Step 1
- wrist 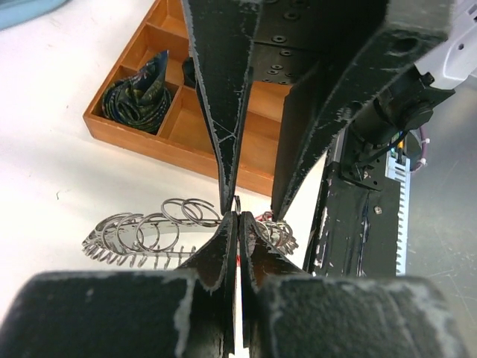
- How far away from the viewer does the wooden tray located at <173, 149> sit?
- It's roughly 345mm from the lens.
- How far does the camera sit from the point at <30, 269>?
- About 302mm from the camera.
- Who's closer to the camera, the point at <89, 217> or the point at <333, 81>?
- It looks like the point at <333, 81> is nearer.
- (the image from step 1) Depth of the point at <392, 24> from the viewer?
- About 76mm.
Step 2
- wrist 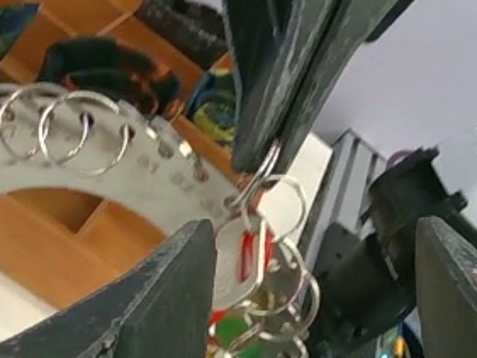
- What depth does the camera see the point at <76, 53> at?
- It's 444mm away.
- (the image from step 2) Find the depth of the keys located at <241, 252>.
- Approximately 179mm.
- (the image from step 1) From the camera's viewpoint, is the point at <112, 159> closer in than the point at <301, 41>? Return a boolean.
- False
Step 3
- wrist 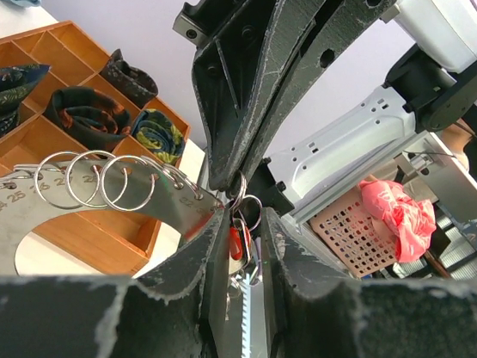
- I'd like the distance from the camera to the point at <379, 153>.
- Around 770mm.
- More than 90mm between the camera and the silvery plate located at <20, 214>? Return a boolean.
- True
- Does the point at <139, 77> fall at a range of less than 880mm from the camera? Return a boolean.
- True
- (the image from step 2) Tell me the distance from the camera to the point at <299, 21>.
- Around 173mm.
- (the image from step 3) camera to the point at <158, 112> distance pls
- The depth is 507mm.
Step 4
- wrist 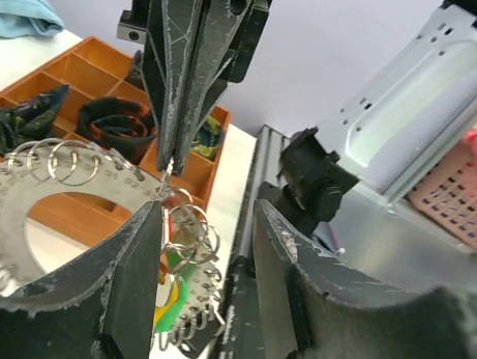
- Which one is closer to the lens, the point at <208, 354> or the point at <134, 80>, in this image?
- The point at <208, 354> is the nearer one.
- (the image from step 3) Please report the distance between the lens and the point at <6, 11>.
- Close to 510mm.
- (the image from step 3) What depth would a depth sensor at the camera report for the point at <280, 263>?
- I'd say 86mm.
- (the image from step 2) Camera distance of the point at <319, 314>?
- It's roughly 510mm from the lens.
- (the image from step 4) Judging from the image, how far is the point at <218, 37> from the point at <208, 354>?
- roughly 304mm
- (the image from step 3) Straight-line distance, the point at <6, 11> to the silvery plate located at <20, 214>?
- Straight line: 520mm.
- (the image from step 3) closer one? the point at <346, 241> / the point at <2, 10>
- It looks like the point at <2, 10> is nearer.
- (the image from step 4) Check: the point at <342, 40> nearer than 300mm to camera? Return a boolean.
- False
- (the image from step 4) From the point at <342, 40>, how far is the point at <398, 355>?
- It's about 736mm.
